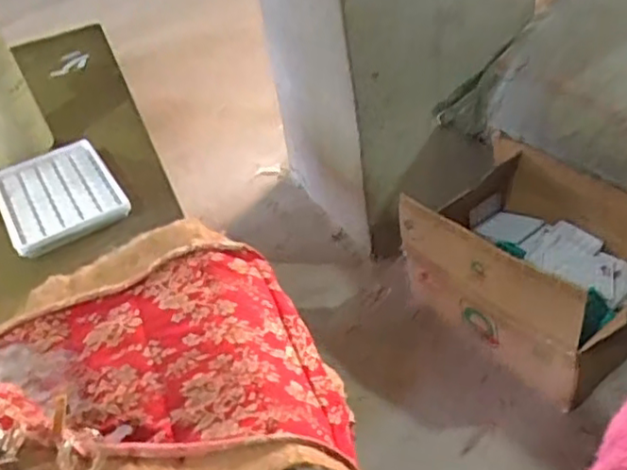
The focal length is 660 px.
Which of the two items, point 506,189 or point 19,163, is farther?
point 506,189

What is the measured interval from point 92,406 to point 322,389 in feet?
0.48

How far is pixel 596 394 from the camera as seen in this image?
1.12 metres

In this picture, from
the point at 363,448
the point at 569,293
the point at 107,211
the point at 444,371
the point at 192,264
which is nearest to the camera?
the point at 192,264

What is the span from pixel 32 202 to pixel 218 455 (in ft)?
1.10

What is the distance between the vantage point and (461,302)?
1.22m

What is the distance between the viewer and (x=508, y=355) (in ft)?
3.75

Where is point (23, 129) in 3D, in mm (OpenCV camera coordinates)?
(-281, -102, 649)

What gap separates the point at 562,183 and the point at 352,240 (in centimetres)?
57.0

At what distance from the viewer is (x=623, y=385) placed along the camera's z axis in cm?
112.0

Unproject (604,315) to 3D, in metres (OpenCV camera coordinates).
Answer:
(0.512, 0.142, 1.132)

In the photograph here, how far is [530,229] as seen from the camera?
4.325ft

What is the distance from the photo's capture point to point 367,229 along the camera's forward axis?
5.001 ft

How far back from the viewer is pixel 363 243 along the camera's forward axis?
1.62 m

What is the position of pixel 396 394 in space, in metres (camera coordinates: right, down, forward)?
(0.151, 0.293, 1.194)

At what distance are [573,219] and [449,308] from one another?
1.035 feet

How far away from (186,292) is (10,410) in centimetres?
14.5

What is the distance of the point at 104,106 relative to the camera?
739 mm

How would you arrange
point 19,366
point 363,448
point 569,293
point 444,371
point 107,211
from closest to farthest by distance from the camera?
point 19,366
point 107,211
point 569,293
point 363,448
point 444,371

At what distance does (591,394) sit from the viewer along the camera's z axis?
3.669 ft

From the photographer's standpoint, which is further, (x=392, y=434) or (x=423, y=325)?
(x=423, y=325)

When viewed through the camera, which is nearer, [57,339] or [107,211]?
[57,339]

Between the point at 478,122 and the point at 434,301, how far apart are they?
39.1 cm
